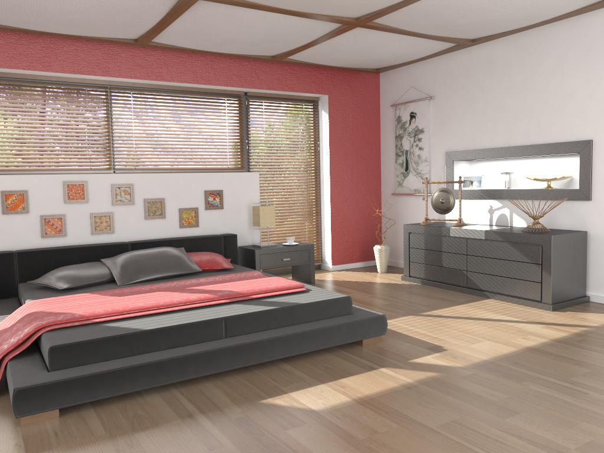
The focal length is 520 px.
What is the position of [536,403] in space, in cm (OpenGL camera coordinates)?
(111, -84, -248)

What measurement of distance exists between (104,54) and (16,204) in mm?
1574

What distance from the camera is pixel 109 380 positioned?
8.33 ft

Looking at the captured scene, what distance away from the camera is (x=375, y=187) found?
6643 mm

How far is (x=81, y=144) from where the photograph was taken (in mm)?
5002

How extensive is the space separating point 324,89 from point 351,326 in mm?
3618

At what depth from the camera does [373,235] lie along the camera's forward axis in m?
6.67

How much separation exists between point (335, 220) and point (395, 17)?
2.70 metres

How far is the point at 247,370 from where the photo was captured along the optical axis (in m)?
3.02

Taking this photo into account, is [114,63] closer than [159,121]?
Yes

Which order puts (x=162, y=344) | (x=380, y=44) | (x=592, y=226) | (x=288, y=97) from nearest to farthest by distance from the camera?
(x=162, y=344) → (x=592, y=226) → (x=380, y=44) → (x=288, y=97)

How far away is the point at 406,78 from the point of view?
6185 mm

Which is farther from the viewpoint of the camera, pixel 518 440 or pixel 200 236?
pixel 200 236

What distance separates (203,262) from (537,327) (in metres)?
2.72

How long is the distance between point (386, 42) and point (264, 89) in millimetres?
1502

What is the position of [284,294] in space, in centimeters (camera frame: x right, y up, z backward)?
(-12, -47, -361)

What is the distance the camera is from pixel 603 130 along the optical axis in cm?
430

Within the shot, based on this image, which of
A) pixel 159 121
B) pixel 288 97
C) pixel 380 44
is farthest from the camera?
pixel 288 97

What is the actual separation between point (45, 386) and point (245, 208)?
3.37 meters

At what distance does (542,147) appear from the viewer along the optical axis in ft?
15.6

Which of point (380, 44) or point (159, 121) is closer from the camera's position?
point (380, 44)

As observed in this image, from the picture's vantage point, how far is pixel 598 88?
431 centimetres

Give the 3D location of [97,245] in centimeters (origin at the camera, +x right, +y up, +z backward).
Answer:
(-182, -16, -464)
